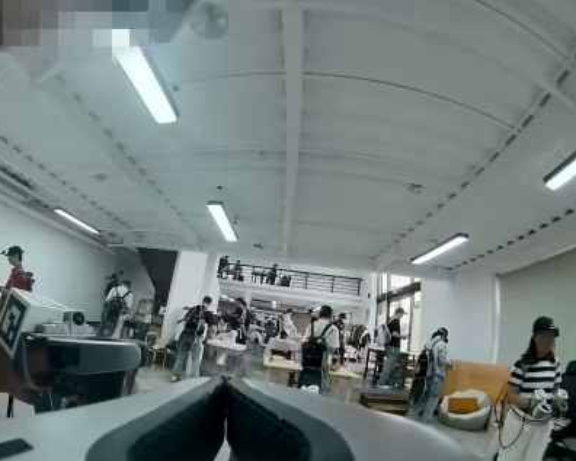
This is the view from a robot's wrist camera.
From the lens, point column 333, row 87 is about 149 centimeters away.
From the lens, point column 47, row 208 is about 274 centimeters away.
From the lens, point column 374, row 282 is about 689 centimeters away.
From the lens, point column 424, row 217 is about 294 centimeters away.
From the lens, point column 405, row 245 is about 349 centimeters away.
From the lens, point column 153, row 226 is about 396 centimeters away.
